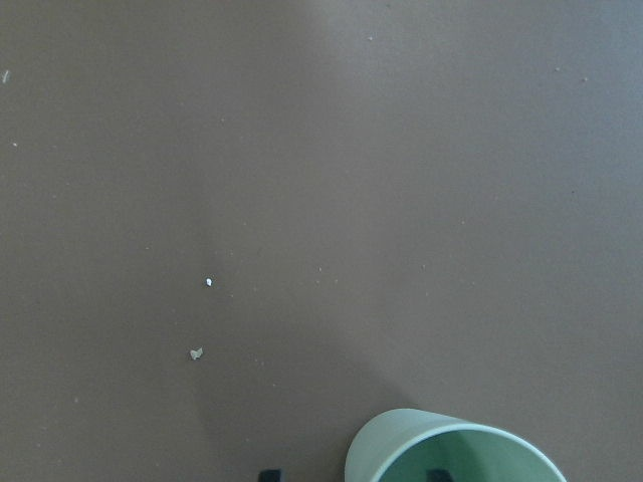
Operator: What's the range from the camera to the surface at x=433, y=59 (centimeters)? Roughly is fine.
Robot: 27
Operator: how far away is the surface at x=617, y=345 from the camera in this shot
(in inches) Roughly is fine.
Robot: 10
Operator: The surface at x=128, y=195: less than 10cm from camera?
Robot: no
